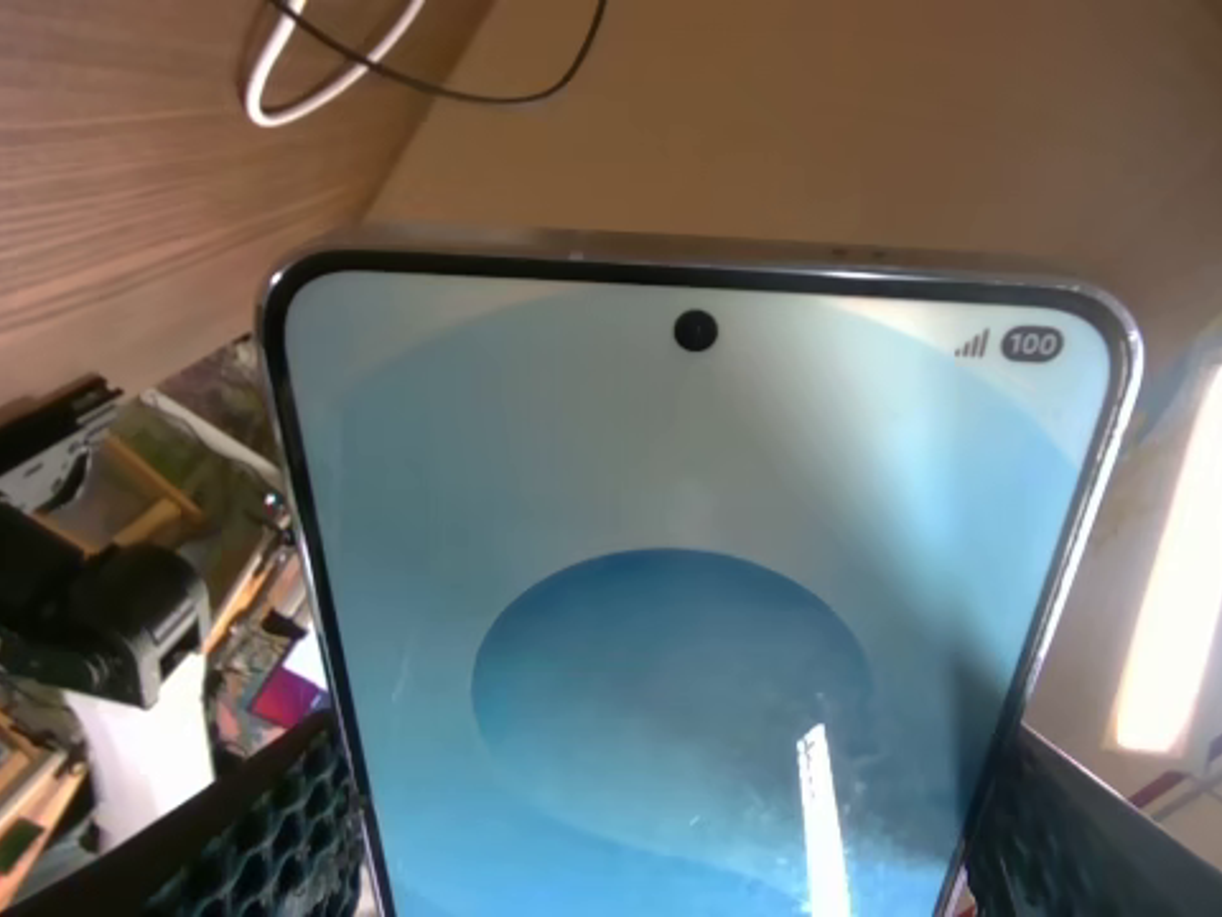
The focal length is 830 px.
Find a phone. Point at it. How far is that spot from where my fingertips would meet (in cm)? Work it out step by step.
Where the fingertips would meet: pixel (662, 754), depth ~ 9.5 cm
Phone: pixel (701, 469), depth ~ 7.1 cm
Forward = object depth - fingertip depth = 7.1 - 9.5 = -2.4 cm
Right of the fingertips ~ 0.4 cm
Down from the fingertips ~ -3.3 cm
Straight-line distance = sqrt(forward**2 + right**2 + down**2) = sqrt((-2.4)**2 + 0.4**2 + (-3.3)**2) = 4.1 cm
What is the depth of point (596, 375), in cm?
6.8
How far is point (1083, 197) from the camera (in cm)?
81.5
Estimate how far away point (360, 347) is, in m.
0.067
